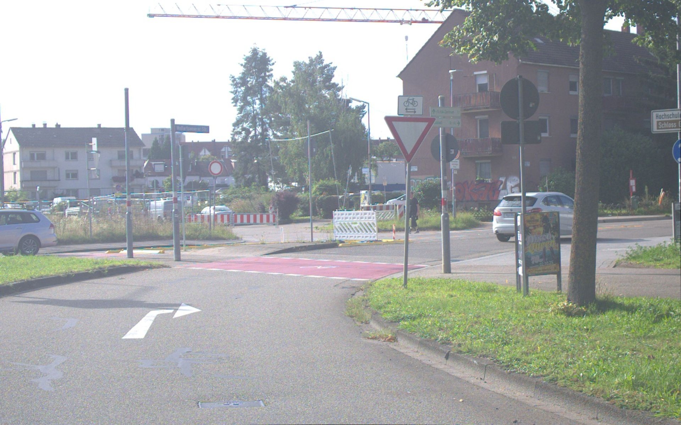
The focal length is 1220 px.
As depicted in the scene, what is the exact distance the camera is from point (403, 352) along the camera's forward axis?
40.2 feet

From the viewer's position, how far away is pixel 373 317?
1540 centimetres

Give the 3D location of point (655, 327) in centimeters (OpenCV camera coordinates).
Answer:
(332, 125, 1275)

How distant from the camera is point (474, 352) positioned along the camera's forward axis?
36.0ft

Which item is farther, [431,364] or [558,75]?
[558,75]

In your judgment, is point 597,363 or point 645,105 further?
point 645,105

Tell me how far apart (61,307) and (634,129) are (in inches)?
2442

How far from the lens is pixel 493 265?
26839 millimetres

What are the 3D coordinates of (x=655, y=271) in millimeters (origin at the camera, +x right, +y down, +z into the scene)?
(5841, 1154, 22341)

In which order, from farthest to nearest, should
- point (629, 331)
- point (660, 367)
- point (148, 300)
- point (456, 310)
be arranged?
point (148, 300)
point (456, 310)
point (629, 331)
point (660, 367)

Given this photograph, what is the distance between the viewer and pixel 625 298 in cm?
1627

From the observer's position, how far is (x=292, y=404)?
30.4 feet

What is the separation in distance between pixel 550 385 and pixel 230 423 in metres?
2.47

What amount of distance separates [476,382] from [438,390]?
652 mm

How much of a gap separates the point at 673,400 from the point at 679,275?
1328 centimetres

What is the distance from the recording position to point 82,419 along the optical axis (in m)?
8.55

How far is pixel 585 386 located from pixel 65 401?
3.97m

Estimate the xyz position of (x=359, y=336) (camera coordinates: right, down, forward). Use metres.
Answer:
(0.24, 1.45, 13.85)

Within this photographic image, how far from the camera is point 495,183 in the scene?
249 feet

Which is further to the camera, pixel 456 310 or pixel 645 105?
pixel 645 105

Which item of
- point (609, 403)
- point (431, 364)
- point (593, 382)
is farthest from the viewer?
point (431, 364)

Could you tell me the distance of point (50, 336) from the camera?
14.1 metres

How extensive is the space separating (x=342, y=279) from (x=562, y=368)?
43.7 ft
